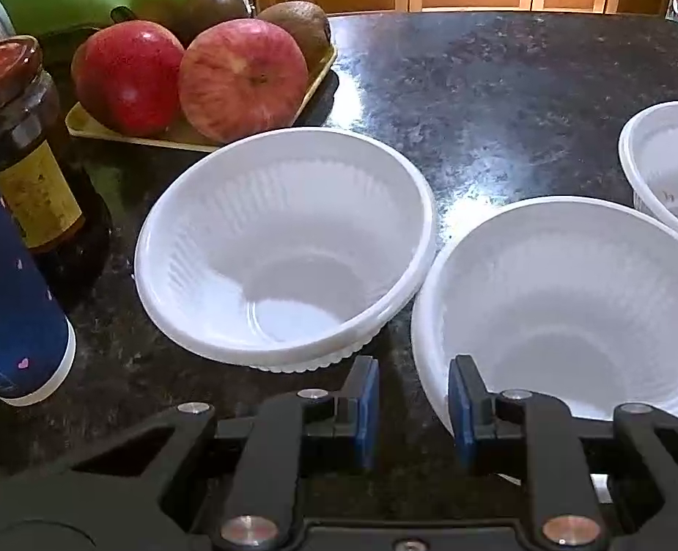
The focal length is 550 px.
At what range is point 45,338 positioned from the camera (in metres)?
0.242

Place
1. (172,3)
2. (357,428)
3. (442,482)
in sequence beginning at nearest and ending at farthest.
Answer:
(357,428) < (442,482) < (172,3)

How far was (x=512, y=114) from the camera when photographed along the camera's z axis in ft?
1.214

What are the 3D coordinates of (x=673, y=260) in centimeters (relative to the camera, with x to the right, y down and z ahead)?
(14.2, -0.5, 20.3)

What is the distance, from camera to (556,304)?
0.777ft

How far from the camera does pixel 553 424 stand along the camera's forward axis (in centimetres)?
8.6

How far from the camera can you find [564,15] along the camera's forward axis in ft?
1.551

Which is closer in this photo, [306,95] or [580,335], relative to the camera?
[580,335]

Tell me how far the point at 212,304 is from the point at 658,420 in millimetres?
211

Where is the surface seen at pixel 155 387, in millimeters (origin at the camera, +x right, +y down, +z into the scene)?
(-91, 55, 257)

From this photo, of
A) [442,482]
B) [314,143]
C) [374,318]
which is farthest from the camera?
[314,143]

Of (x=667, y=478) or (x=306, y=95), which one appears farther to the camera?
(x=306, y=95)

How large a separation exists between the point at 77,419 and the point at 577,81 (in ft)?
1.395

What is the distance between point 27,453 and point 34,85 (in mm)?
179

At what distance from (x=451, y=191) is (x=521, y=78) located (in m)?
0.152

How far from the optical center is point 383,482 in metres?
0.219

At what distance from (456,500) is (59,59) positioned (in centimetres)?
51.3

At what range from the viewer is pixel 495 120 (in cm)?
36.5

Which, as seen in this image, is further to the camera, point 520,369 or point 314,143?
point 314,143

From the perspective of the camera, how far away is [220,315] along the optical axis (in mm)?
257

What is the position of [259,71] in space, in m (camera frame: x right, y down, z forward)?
(-0.049, -0.119, 0.307)

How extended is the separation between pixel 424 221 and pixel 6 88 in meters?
0.204

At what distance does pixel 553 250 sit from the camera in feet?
0.751
